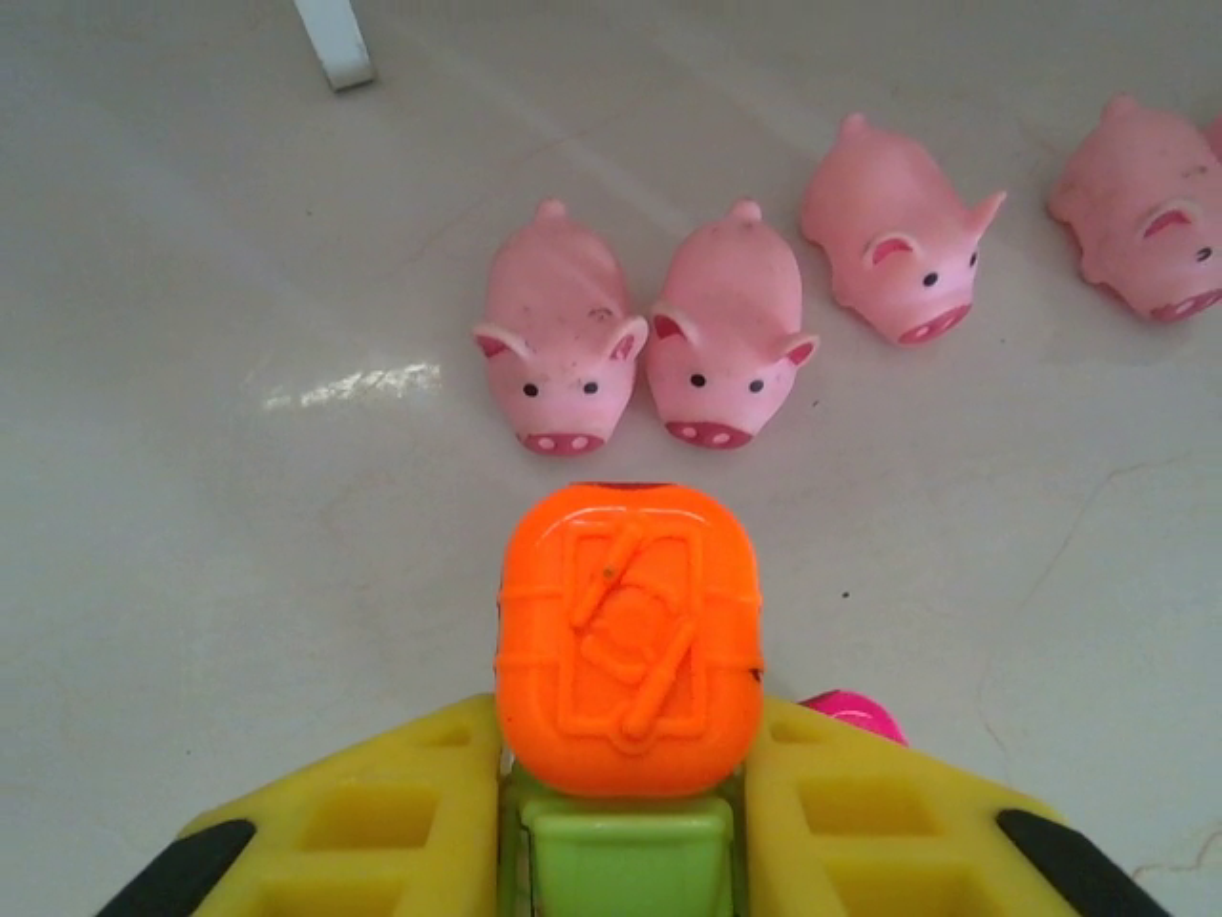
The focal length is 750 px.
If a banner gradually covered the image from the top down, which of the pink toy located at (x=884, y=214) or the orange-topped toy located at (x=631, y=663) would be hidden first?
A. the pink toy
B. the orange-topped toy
A

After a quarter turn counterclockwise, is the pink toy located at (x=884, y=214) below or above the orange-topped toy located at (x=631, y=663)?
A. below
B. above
B

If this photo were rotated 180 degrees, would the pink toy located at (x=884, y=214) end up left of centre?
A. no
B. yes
B

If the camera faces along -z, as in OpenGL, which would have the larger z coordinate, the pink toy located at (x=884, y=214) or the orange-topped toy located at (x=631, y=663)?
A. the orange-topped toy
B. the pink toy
A

